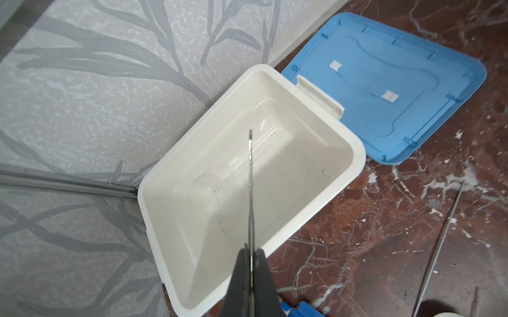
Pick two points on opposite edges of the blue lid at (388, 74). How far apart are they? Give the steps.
Actual span: about 34.5 cm
Opposite edges: (329, 19), (441, 124)
Span in the image = sqrt((441 - 329)^2 + (124 - 19)^2) = 154 px
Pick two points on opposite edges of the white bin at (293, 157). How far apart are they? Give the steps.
Actual span: about 35.2 cm
Opposite edges: (154, 257), (330, 98)
Span in the image = sqrt((330 - 154)^2 + (257 - 98)^2) = 237 px
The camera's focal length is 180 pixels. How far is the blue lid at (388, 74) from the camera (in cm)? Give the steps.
Distance from the camera = focal length * actual span / span in the image = 180 * 34.5 / 154 = 40.3 cm
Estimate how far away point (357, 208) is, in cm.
34.6
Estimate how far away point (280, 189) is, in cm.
40.6
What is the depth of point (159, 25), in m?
0.348
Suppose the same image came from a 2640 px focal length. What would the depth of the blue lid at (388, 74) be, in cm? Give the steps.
Distance from the camera = focal length * actual span / span in the image = 2640 * 34.5 / 154 = 591.4 cm
